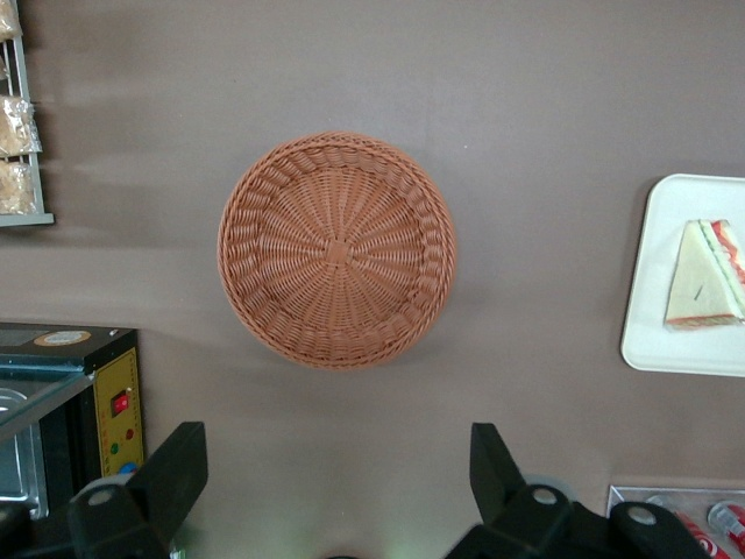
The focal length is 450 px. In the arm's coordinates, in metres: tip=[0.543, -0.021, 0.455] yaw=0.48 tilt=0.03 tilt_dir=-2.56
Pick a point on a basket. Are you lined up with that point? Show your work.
Basket: pixel (338, 241)
Spot straight below the gripper: (374, 268)
Offset right in the picture: about -0.048 m
Offset up in the picture: about 0.036 m
Picture right, in the arm's axes = (cos(yaw), sin(yaw)) = (cos(0.48), sin(0.48)) = (0.887, 0.462)
Picture up, in the arm's axes = (-sin(yaw), cos(yaw)) = (-0.462, 0.887)
Move = offset right * picture right + offset up * picture up = -0.048 * (0.887, 0.462) + 0.036 * (-0.462, 0.887) = (-0.059, 0.010) m
New position = tip + move = (0.543, -0.021) + (-0.059, 0.010) = (0.484, -0.011) m
Distance to move = sqrt((-0.059)^2 + 0.010^2) = 0.060 m
Lined up (within 0.02 m)? 0.060 >= 0.02, so no
